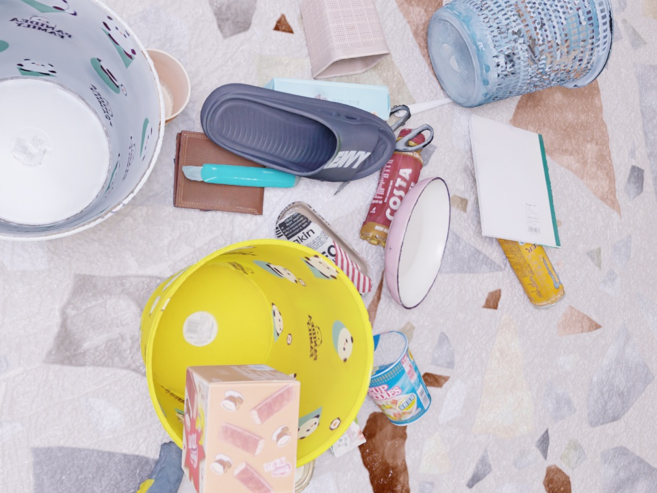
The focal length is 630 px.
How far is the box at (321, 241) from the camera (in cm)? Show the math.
Edge pixels: (276, 218), (372, 284)
True size ~ 16.2 cm
Size in pixels = sqrt((372 - 276)**2 + (284 - 218)**2) = 116 px
Depth = focal length * true size / size in pixels = 630 * 16.2 / 116 = 88.0 cm
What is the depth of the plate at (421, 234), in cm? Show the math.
Edge pixels: (438, 177), (403, 307)
True size ~ 19.3 cm
Size in pixels = sqrt((438 - 403)**2 + (307 - 177)**2) = 135 px
Depth = focal length * true size / size in pixels = 630 * 19.3 / 135 = 90.1 cm
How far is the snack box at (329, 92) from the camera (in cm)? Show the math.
Edge pixels: (273, 78), (390, 109)
True size ~ 16.8 cm
Size in pixels = sqrt((390 - 273)**2 + (109 - 78)**2) = 121 px
Depth = focal length * true size / size in pixels = 630 * 16.8 / 121 = 87.5 cm
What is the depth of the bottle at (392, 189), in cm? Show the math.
Edge pixels: (423, 133), (367, 241)
True size ~ 17.9 cm
Size in pixels = sqrt((423 - 367)**2 + (241 - 133)**2) = 122 px
Depth = focal length * true size / size in pixels = 630 * 17.9 / 122 = 92.4 cm
